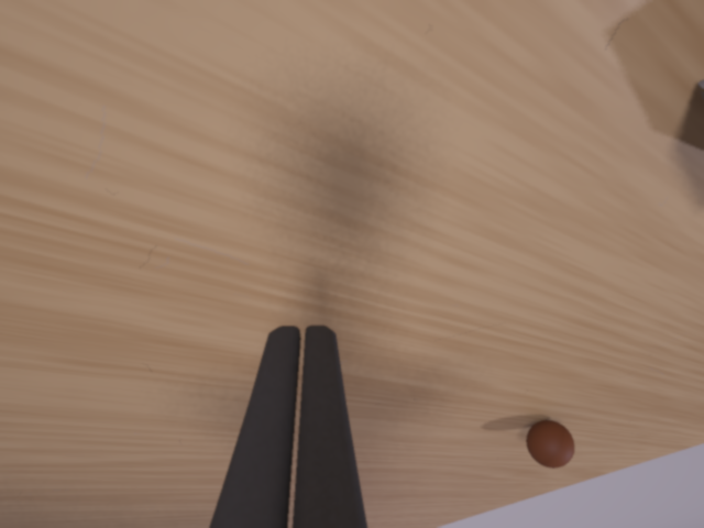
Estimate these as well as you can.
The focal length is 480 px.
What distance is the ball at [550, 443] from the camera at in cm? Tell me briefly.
40.7 cm or so.
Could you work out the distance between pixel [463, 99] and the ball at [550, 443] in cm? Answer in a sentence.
That's roughly 35.7 cm.
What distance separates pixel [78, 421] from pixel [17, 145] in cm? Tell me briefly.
Roughly 22.0 cm in a straight line.
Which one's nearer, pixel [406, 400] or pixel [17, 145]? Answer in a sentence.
It's pixel [17, 145].
